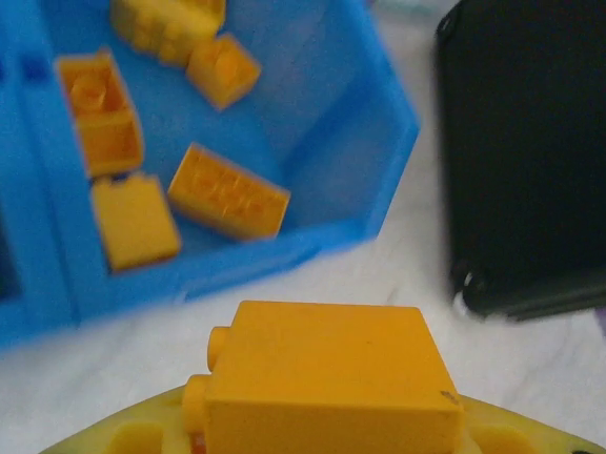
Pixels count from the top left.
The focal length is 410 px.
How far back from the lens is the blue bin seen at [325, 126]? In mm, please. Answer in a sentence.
Seen from the camera, the blue bin seen at [325, 126] lies at a depth of 230 mm.
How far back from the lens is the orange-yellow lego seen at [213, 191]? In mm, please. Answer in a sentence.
Seen from the camera, the orange-yellow lego seen at [213, 191] lies at a depth of 229 mm.
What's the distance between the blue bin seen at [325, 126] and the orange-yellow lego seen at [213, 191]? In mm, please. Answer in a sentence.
The distance from the blue bin seen at [325, 126] to the orange-yellow lego seen at [213, 191] is 72 mm.
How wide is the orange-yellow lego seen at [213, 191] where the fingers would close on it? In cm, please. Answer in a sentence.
The breadth of the orange-yellow lego seen at [213, 191] is about 3.7 cm.
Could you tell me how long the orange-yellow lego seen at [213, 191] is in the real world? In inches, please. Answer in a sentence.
Measured end to end, the orange-yellow lego seen at [213, 191] is approximately 2.5 in.
